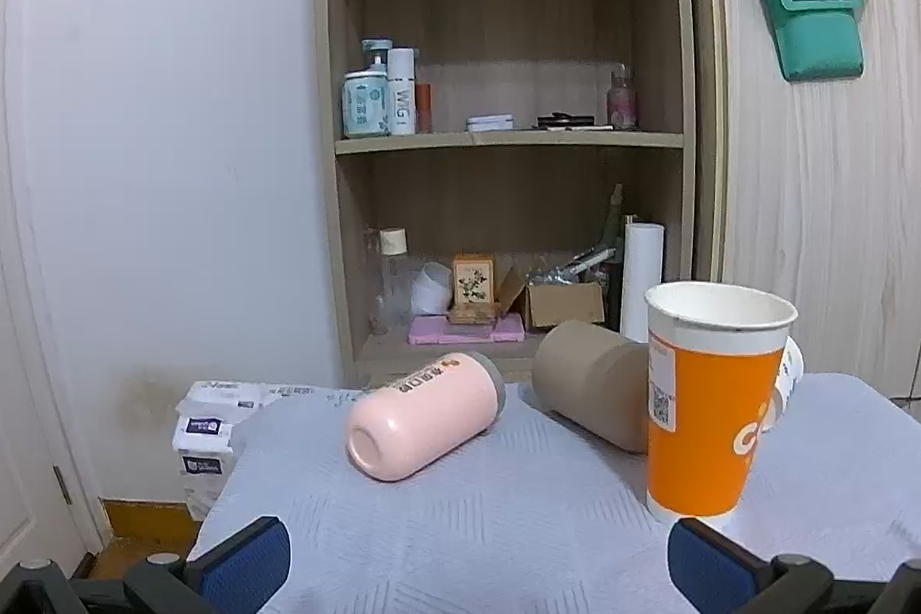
- Copying the photo's arrangement of the pink cup at (421, 414) and the tan cup at (591, 379) onto a shelf, which side would the pink cup at (421, 414) occupy, right or left?
[A] left
[B] right
- A
- Which of the image's two halves, left or right, should you print if you want the orange paper cup at (712, 403) out of the print?
[A] right
[B] left
- B
- After a quarter turn clockwise, is the orange paper cup at (712, 403) above or below the pink cup at (421, 414)?
[A] below
[B] above
- A
